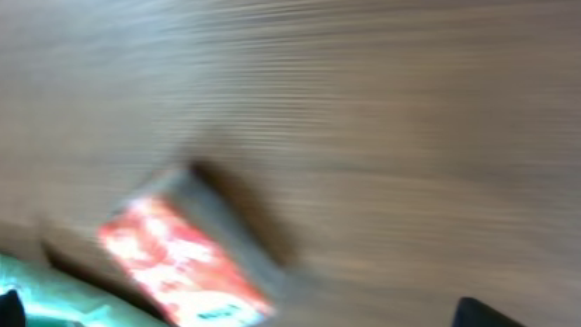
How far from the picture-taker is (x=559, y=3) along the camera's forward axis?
0.15 m

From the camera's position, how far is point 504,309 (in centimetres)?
19.5

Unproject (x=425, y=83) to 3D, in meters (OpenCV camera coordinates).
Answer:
(0.048, -0.029, 0.170)

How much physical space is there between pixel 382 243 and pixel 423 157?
4.2 cm

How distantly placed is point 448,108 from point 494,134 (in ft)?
0.06

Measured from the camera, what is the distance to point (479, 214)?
0.18 meters

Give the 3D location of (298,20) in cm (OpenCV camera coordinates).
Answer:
(0.2, -5.4, 17.3)

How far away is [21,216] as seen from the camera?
10.19 inches

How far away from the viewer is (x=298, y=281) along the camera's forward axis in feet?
0.72

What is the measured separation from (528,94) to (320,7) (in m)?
0.08

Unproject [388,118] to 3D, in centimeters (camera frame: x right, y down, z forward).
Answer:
(3.6, -1.7, 17.8)

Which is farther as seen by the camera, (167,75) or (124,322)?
(124,322)

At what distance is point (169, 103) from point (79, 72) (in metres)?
0.05

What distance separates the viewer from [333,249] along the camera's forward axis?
20.7 cm

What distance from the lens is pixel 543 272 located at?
0.606 ft

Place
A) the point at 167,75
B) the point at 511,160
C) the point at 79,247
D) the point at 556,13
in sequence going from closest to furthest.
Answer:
the point at 556,13 → the point at 511,160 → the point at 167,75 → the point at 79,247

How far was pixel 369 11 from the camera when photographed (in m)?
0.17

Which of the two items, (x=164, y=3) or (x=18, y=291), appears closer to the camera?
(x=164, y=3)

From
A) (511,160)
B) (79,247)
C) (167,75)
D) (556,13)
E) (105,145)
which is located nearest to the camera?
(556,13)

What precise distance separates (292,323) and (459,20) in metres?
0.16

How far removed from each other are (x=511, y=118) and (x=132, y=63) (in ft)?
0.51

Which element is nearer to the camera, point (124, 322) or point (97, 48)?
point (97, 48)

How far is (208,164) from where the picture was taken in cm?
20.8
